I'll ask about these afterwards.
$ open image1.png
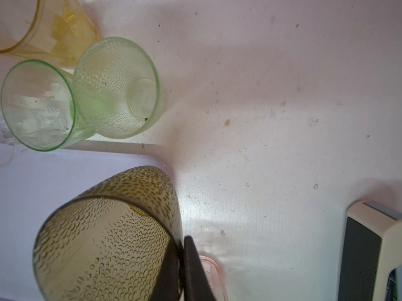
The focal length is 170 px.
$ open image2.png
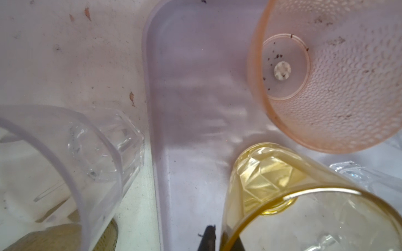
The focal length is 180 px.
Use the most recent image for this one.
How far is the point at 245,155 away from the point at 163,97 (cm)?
Around 8.1 cm.
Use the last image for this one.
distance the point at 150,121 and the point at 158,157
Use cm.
It's about 2.9 cm.
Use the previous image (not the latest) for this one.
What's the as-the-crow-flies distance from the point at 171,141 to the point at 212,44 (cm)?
They're about 11.5 cm apart.
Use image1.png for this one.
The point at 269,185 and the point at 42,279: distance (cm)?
approx 21.8 cm
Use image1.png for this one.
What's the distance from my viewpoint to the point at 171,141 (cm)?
Somewhere near 21.0 cm.
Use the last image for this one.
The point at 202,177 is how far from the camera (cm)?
Estimated at 16.2 cm.
